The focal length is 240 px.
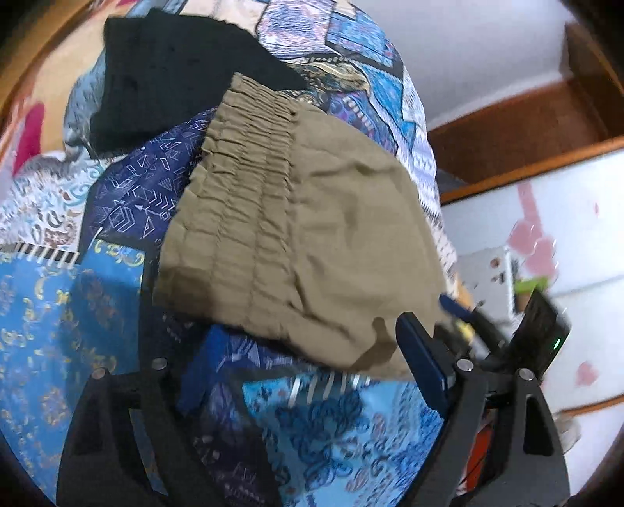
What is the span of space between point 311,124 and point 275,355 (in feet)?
0.510

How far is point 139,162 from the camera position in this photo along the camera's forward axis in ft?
0.460

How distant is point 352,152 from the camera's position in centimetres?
16.9

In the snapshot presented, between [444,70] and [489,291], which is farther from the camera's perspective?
[444,70]

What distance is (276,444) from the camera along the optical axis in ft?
0.262

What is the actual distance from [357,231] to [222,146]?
0.096 meters

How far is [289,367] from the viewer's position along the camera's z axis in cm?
10.7

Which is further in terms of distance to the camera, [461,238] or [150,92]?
[461,238]

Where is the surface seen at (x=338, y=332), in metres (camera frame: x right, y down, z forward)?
(0.013, 0.040, 0.114)

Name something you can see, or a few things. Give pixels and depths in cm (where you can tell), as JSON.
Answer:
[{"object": "folded black garment", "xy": [175, 70], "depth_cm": 18.6}, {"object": "wooden floor", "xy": [507, 124]}, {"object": "blue patchwork bedspread", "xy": [58, 311]}, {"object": "gathered elastic waistband", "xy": [242, 156], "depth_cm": 12.4}]

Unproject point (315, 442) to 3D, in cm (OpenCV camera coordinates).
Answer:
(0.1, 9.2, 8.8)

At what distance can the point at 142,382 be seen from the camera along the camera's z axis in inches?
2.17

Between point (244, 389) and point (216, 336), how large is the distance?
0.090ft

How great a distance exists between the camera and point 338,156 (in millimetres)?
160

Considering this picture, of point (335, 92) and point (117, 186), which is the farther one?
point (335, 92)

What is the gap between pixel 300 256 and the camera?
4.63 inches

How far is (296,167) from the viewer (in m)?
0.138

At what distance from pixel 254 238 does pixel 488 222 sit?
60.18 inches
